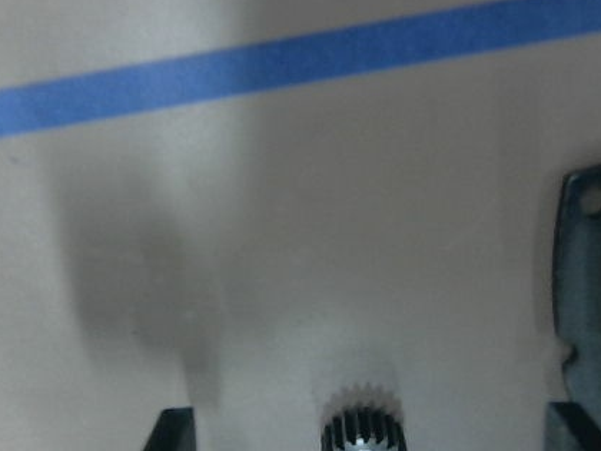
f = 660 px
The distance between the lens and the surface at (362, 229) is 15.3 cm.
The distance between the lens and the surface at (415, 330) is 16.3 cm.
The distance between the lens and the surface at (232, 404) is 17.1 cm.
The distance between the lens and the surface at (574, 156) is 14.7 cm.
